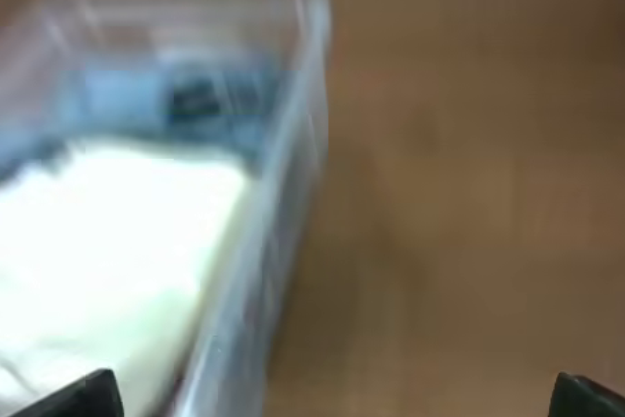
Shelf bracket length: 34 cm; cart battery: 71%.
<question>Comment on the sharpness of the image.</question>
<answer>Very blurry and out of focus.</answer>
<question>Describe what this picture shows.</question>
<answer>A blurry close view shows a clear plastic container holding something bright white and something blue, next to a brown surface, with dark gripper tips at the bottom corners.</answer>
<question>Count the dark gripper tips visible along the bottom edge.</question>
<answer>Two.</answer>
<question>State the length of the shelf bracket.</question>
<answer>The shelf bracket is 34 cm long.</answer>
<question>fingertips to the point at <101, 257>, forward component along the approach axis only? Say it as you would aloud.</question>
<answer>One hundred eighty-one millimetres</answer>
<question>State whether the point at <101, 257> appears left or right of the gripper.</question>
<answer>Left</answer>
